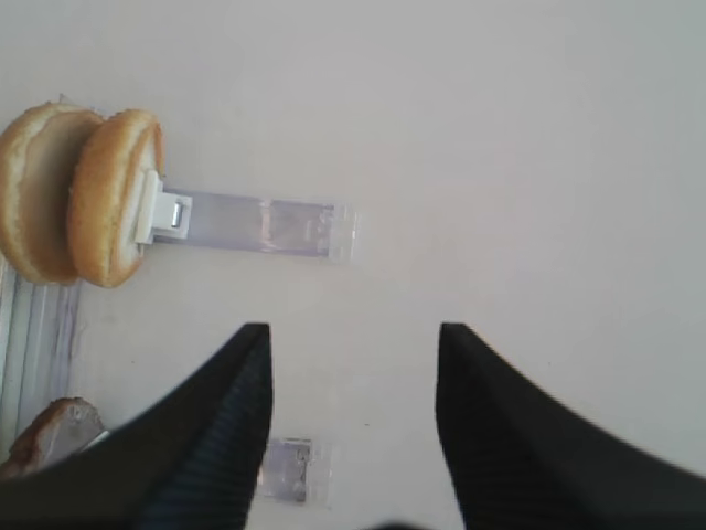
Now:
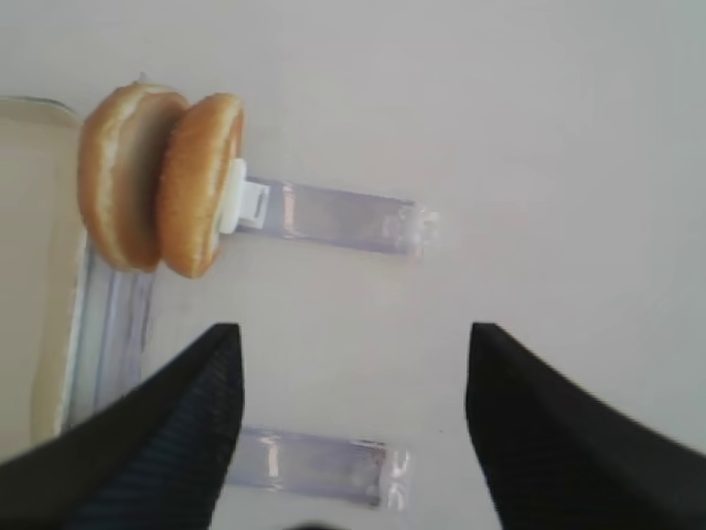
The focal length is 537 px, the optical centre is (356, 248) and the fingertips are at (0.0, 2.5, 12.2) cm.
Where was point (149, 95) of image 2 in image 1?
[60, 113]
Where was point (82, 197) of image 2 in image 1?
out of view
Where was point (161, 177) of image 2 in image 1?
[70, 190]
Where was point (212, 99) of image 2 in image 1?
[121, 115]
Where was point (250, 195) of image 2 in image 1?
[169, 206]
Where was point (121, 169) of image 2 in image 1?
[29, 183]
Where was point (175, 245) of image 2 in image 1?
[84, 255]
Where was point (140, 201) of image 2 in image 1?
[52, 215]
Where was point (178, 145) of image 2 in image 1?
[85, 158]
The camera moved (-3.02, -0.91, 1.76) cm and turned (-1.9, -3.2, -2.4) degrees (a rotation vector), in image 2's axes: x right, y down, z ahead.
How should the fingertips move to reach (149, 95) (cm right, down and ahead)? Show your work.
Match in image 1: (60, 113)
Lens distortion: small
Corrected for the turn = (60, 113) rotated by (1.9, 3.2, 2.4) degrees = (102, 87)
Disparity in x = 102 - 149 = -47 px
Pixels from centre = 102 - 356 = -254 px
Depth = (focal length * move right - pixels from centre * move ahead) / disparity = (537 * (-3.02) - (-254) * 1.76) / (-47) = (-1621.74 - (-447.04)) / (-47) = -1174.7 / (-47) = 25.0 cm
Right of the camera = (x - centre x) * depth / focal length = (149 - 356) * 25.0 / 537 = -9.6 cm
Down from the camera = (y - centre y) * depth / focal length = (95 - 248) * 25.0 / 537 = -7.1 cm
Offset = (right, down, depth) - fingertips = (-9.6, -7.1, 25.0) - (0.0, 2.5, 12.2) = (-9.6, -9.6, 12.8) cm
Between the fingers? no
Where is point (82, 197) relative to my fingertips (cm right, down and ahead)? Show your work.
Match in image 1: out of view, so can't triangulate
Depth ~ 23.0 cm
Right of the camera = (x - centre x) * depth / focal length = (82 - 356) * 23.0 / 537 = -11.7 cm
Down from the camera = (y - centre y) * depth / focal length = (197 - 248) * 23.0 / 537 = -2.2 cm
Offset = (right, down, depth) - fingertips = (-11.7, -2.2, 23.0) - (0.0, 2.5, 12.2) = (-11.7, -4.7, 10.8) cm
Between the fingers? no
